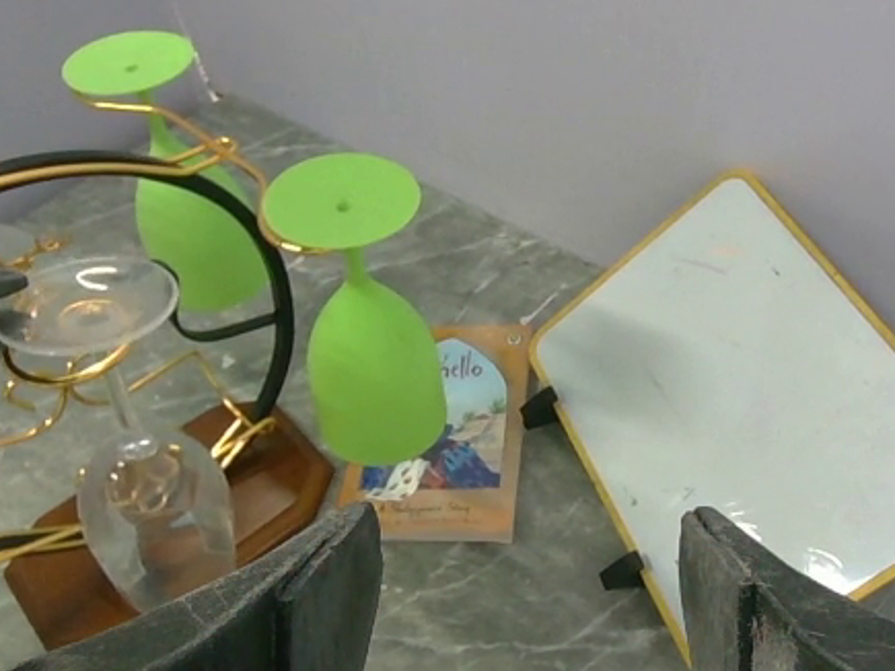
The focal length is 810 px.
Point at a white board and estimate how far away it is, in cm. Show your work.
Position in the image: (725, 377)
Edges: (625, 537), (882, 324)
Apparent size = sqrt((882 - 625)**2 + (537 - 324)**2) = 334 px
True size ~ 20.9 cm
Distance = focal length * true size / apparent size = 810 * 20.9 / 334 = 50.7 cm
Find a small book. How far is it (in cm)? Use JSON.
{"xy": [451, 495], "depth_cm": 58.1}
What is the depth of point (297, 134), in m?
0.862
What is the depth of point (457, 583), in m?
0.549
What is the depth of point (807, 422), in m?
0.492
